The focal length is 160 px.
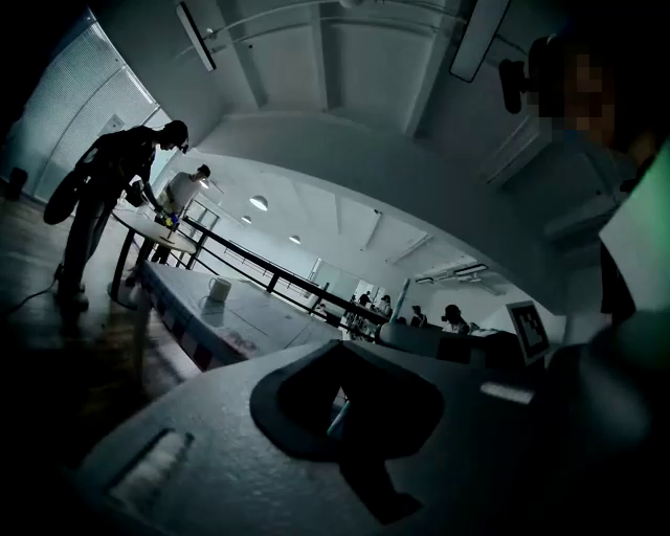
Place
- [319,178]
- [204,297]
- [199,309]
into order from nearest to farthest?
[199,309] < [204,297] < [319,178]

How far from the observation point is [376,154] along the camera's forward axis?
6.081 feet

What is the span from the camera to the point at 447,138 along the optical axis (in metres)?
1.85

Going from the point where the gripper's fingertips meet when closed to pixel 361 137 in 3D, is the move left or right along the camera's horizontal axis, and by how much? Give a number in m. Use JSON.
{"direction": "right", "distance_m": 0.340}

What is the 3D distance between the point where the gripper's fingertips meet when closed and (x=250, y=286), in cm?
174.6

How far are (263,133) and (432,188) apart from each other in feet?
9.09

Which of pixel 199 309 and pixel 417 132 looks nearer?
pixel 199 309

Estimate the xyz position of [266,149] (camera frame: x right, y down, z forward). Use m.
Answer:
(-1.083, -1.770, 1.971)

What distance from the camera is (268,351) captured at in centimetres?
58.9

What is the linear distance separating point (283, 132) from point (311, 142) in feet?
1.99

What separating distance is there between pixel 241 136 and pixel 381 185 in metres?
2.61

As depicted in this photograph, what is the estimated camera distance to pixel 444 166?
5.866 feet

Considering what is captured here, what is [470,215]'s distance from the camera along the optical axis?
66.11 inches

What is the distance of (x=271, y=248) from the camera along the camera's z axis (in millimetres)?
7355

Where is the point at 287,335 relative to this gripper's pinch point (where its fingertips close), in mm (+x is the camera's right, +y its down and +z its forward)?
(-304, 362, 753)

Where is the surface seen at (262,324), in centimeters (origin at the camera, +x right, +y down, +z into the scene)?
(-43.8, 34.3, 83.7)

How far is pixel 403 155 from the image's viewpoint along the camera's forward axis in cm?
183.6

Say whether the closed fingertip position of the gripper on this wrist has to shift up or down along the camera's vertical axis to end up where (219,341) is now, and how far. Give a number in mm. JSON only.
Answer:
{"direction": "down", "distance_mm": 228}

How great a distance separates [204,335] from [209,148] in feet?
11.70

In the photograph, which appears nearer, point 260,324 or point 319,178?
point 260,324

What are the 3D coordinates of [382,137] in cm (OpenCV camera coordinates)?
(65.7, -186.7, 189.6)

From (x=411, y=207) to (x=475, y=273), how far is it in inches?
132.73

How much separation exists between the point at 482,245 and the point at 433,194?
3.020ft

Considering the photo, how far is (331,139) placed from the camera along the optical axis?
1931 mm

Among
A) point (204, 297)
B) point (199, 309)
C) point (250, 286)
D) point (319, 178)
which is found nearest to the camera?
point (199, 309)

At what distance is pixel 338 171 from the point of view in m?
1.84
